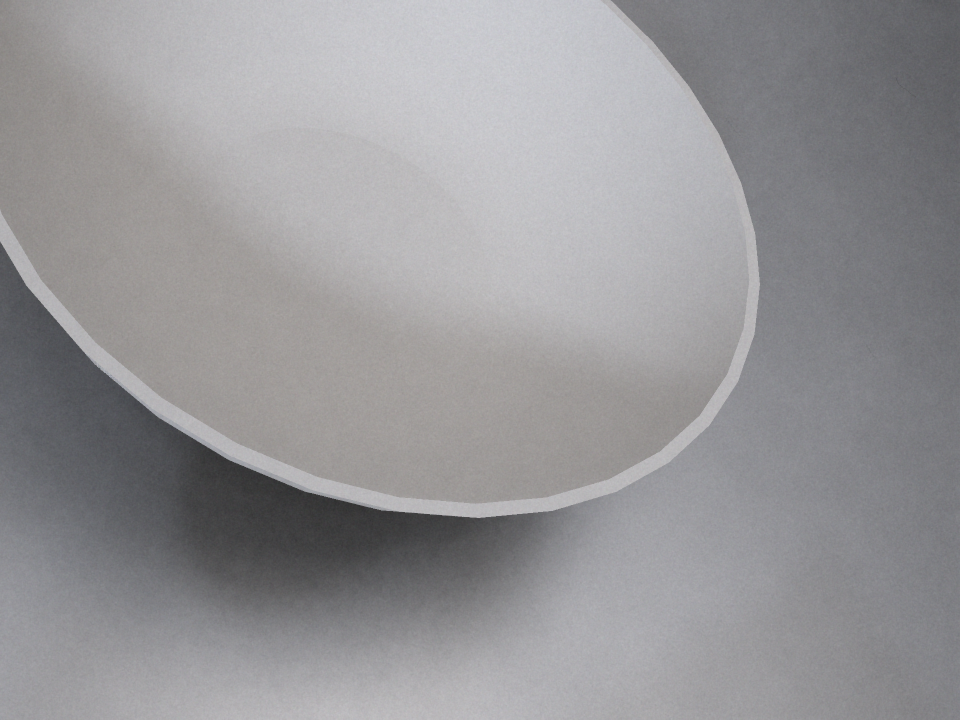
**Question:** Let me know the depth of the bowl seen at (x=383, y=237). Report lengths in cm. Format: JSON
**Answer:** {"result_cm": 33.8}

**Question:** Work out how far point (x=618, y=0) is from the camera's viewpoint. Report lengths in cm. Format: JSON
**Answer:** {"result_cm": 44.1}

**Question:** need distance point (x=450, y=339) to the bowl seen at (x=383, y=237)
Report lengths in cm. Format: JSON
**Answer:** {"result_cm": 3.3}

**Question:** Report the depth value at point (x=48, y=50). Report lengths in cm. Format: JSON
**Answer:** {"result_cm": 29.5}

**Question:** distance camera point (x=924, y=75)
Report lengths in cm. Format: JSON
**Answer:** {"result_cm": 49.2}

**Question:** Verify: point (x=674, y=163) has smaller depth from the camera than point (x=625, y=3). Format: JSON
**Answer:** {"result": true}

**Question:** From where the camera stands, is point (x=192, y=689) or point (x=450, y=339) closer? Format: JSON
**Answer:** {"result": "point (x=192, y=689)"}

